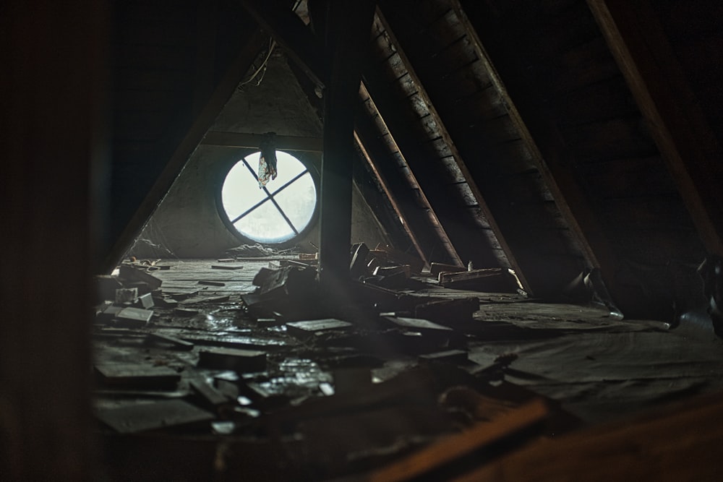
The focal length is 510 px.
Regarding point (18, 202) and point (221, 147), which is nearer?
point (18, 202)

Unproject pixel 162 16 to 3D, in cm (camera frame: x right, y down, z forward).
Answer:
(-109, -123, 279)

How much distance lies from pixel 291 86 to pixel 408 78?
417cm

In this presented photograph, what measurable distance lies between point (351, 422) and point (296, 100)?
271 inches

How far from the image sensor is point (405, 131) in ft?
13.6

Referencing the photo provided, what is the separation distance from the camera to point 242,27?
3105 mm

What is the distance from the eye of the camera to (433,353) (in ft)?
6.58

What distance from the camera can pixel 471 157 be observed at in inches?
132

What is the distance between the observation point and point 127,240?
327 cm

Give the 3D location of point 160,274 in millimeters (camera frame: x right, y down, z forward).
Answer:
(-2034, 336, 5137)

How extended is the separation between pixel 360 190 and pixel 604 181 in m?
4.31

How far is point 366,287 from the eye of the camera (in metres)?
3.24

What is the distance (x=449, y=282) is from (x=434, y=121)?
139 centimetres

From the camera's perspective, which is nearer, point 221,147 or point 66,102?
point 66,102

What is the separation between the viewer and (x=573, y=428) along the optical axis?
1.24 metres

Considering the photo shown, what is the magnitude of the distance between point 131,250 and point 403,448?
22.1 feet

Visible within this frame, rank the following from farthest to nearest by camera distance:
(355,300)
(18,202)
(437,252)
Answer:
(437,252), (355,300), (18,202)

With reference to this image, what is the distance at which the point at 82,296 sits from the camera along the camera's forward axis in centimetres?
52

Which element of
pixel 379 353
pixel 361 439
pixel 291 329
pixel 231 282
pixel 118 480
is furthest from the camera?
pixel 231 282

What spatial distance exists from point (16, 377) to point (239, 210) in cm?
1212

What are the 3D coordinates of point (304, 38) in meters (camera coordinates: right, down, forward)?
(-0.31, -1.11, 2.78)

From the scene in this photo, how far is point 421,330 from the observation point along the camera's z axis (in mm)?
2371

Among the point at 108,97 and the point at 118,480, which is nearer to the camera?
the point at 108,97
